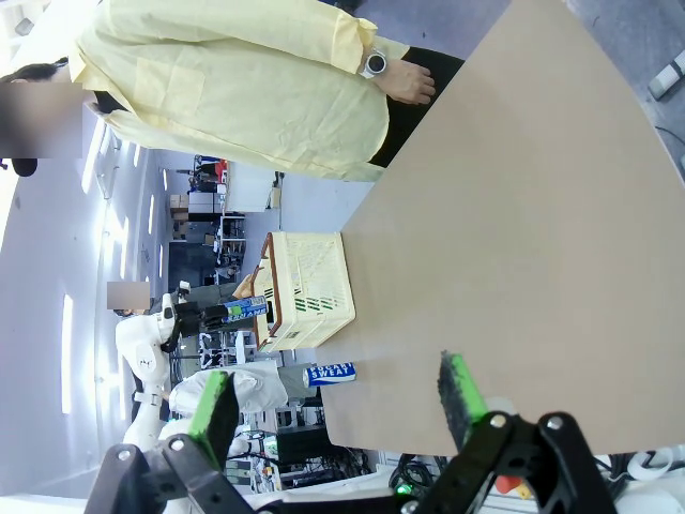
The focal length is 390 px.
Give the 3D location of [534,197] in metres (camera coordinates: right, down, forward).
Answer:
(0.297, -0.108, 0.528)

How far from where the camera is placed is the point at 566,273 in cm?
46.5

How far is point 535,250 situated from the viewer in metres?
0.530

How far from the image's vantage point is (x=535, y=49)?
0.481 meters

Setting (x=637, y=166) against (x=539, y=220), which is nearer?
(x=637, y=166)

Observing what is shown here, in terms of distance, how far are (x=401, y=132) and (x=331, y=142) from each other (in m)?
0.170

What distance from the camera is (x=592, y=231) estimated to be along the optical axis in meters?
0.414

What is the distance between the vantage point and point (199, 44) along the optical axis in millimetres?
608

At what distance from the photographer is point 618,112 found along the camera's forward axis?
0.350 metres

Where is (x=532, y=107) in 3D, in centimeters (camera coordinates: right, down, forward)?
(30.3, -25.0, 51.6)

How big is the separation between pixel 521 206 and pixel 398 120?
391mm

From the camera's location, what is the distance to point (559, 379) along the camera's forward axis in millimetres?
467

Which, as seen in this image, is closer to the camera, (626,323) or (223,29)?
(626,323)

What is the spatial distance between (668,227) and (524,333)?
11.64 inches

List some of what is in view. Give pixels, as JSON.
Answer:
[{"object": "basket", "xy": [310, 289]}, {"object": "standing can", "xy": [331, 374]}]

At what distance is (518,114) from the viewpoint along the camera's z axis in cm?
54.8

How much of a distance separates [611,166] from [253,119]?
0.636 metres

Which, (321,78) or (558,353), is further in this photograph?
(321,78)
